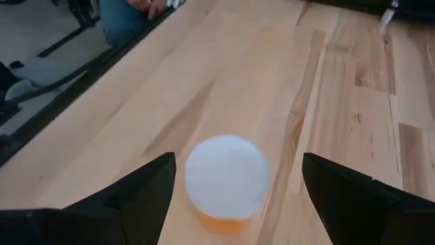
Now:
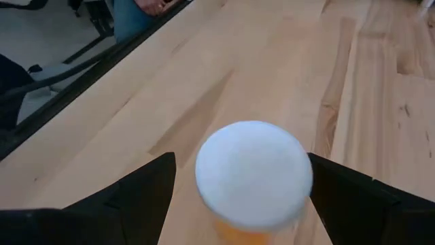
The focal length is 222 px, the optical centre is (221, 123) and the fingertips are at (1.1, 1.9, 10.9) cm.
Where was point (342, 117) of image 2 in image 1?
[306, 123]
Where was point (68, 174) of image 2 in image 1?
[70, 175]
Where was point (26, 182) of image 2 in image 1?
[30, 183]
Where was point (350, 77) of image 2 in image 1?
[316, 87]
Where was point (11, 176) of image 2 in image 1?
[16, 177]
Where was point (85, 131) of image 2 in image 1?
[83, 135]
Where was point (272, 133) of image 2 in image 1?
[244, 144]
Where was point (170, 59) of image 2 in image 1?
[160, 65]
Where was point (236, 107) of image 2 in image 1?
[218, 113]
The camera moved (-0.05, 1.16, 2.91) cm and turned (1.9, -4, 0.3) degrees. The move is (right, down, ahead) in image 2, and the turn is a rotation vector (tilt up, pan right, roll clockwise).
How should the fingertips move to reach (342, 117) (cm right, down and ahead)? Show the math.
Same point in image 1: (306, 123)
Lens distortion: small
With the camera's turn undone = (306, 123) rotated by (-1.9, 4, -0.3) degrees = (324, 130)
Parallax in x = 324 − 342 = -18 px
Pixels from centre = 324 − 221 = 103 px
Depth = (focal length × move right − pixels from centre × move ahead) ÷ parallax = (222 × (-0.05) − 103 × 2.91) ÷ (-18) = (-11.1 − 299.73) ÷ (-18) = -310.83 ÷ (-18) = 17.3 cm
Right of the camera = (x − centre x) × depth ÷ focal length = (342 − 221) × 17.3 ÷ 222 = 9.4 cm
Down from the camera = (y − centre y) × depth ÷ focal length = (117 − 123) × 17.3 ÷ 222 = -0.5 cm
From the fingertips = (right, down, depth) − fingertips = (9.4, -0.5, 17.3) − (1.1, 1.9, 10.9) = (8.3, -2.4, 6.4) cm
Between the fingers? no
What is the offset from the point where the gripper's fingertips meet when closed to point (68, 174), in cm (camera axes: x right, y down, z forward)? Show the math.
Same point in image 1: (70, 175)
Lens distortion: small
With the camera's turn undone = (70, 175) rotated by (-1.9, 4, -0.3) degrees = (91, 181)
Parallax in x = 91 − 68 = 23 px
Pixels from centre = 91 − 221 = -130 px
Depth = (focal length × move right − pixels from centre × move ahead) ÷ parallax = (222 × (-0.05) − (-130) × 2.91) ÷ 23 = (-11.1 − (-378.3)) ÷ 23 = 367.2 ÷ 23 = 16.0 cm
Right of the camera ≈ -11.2 cm
Down from the camera ≈ 3.7 cm
From the fingertips = (right, down, depth) − fingertips = (-11.2, 3.7, 16.0) − (1.1, 1.9, 10.9) = (-12.3, 1.8, 5.1) cm
Between the fingers? no
